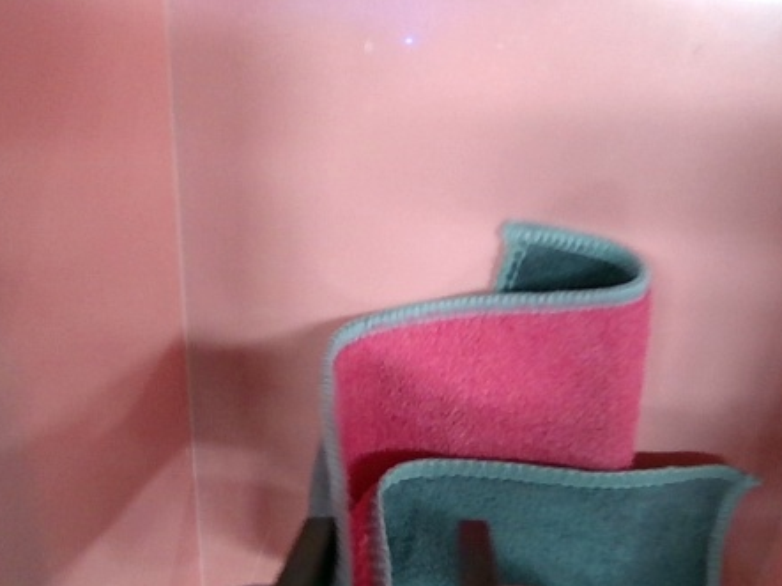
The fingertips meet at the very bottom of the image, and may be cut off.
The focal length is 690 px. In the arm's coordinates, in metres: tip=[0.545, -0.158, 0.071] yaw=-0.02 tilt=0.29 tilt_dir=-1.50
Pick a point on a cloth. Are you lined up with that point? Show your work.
Cloth: at (494, 416)
Spot straight below the gripper: (403, 438)
Offset right in the picture ≈ 0.028 m
Offset up in the picture ≈ 0.007 m
Picture right, in the arm's axes = (cos(yaw), sin(yaw)) = (cos(-0.02), sin(-0.02)) = (1.000, -0.020)
Picture up, in the arm's axes = (-sin(yaw), cos(yaw)) = (0.020, 1.000)
Move = offset right · picture right + offset up · picture up = 0.028 · (1.000, -0.020) + 0.007 · (0.020, 1.000) = (0.028, 0.006) m
Target = tip + move = (0.545, -0.158) + (0.028, 0.006) = (0.573, -0.152) m
Distance to move = √(0.028² + 0.006²) = 0.029 m
Lined up (within 0.02 m)? 0.029 ≥ 0.02, so no
